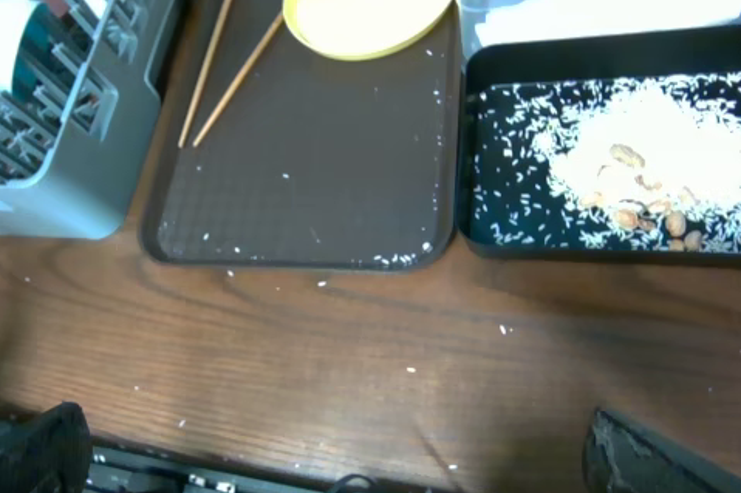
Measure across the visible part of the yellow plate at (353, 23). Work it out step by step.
True size ~ 15.3 cm
Edge pixels: (286, 25), (433, 25)
Size in pixels = 433 - 286 = 147 px
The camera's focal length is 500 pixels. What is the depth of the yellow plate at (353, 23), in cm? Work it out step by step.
Distance from the camera = focal length * true size / size in pixels = 500 * 15.3 / 147 = 52.0 cm
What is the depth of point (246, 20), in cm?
56.9
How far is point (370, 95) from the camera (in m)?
0.481
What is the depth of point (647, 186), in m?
0.374
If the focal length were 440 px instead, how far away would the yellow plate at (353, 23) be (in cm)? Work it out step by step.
Distance from the camera = focal length * true size / size in pixels = 440 * 15.3 / 147 = 45.8 cm
